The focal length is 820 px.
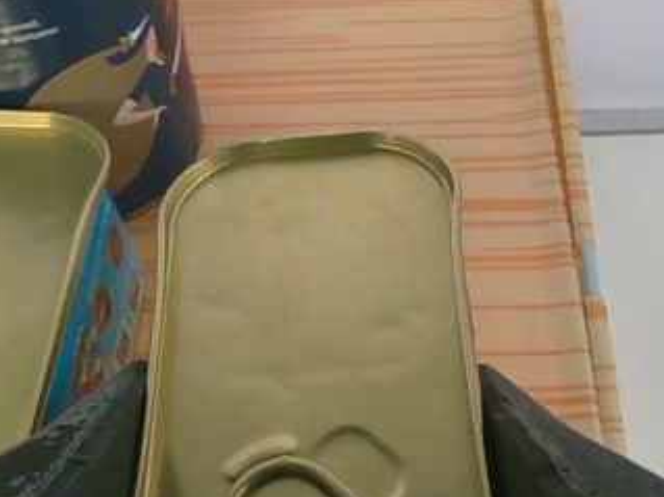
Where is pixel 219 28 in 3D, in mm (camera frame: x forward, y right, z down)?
(273, -37, -73)

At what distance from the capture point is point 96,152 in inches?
7.18

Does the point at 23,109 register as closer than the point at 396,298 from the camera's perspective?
No

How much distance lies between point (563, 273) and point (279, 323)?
0.352ft

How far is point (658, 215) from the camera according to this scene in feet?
1.94

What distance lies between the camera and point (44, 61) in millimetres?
182

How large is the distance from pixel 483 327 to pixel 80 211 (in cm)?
10.1

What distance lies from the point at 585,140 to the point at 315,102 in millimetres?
426

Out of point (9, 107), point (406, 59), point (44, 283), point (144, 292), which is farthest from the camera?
point (406, 59)

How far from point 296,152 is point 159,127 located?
0.08 meters

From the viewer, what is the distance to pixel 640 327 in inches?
21.34

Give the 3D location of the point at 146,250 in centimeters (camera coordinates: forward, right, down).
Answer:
(22.5, -5.1, 0.1)

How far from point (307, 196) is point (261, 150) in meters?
0.01

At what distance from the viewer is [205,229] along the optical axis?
0.15m

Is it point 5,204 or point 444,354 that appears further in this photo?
point 5,204

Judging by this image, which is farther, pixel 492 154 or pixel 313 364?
pixel 492 154

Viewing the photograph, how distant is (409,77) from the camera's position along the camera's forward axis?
25.8 centimetres

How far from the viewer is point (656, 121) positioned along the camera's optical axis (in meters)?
0.64

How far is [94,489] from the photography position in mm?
96

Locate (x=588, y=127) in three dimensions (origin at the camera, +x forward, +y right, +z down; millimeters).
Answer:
(635, 198, -93)

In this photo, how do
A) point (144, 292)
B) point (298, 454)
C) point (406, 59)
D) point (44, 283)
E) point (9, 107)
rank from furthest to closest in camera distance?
point (406, 59) > point (144, 292) > point (9, 107) > point (44, 283) > point (298, 454)

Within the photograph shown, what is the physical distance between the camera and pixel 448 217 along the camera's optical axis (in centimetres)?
14.1
